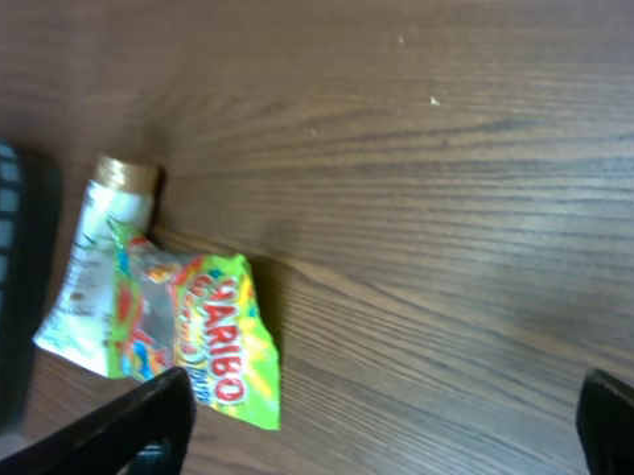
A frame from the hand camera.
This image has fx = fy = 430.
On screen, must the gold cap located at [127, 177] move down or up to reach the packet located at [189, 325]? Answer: down
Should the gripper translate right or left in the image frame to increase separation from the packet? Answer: right
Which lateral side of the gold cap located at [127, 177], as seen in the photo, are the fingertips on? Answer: right
